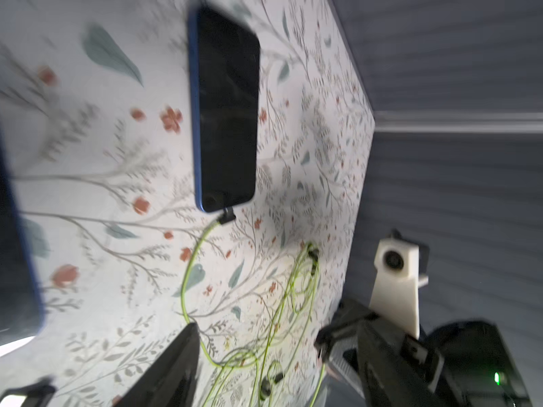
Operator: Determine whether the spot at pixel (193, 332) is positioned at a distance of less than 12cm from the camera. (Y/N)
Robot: Y
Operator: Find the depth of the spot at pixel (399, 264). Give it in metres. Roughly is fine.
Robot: Its depth is about 0.21m.
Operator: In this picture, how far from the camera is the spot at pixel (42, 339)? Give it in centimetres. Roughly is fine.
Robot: Roughly 13cm from the viewpoint.
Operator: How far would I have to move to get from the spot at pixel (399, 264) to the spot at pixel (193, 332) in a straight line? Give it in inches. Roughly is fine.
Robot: It's about 8in.
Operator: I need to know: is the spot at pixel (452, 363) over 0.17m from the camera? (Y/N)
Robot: Y
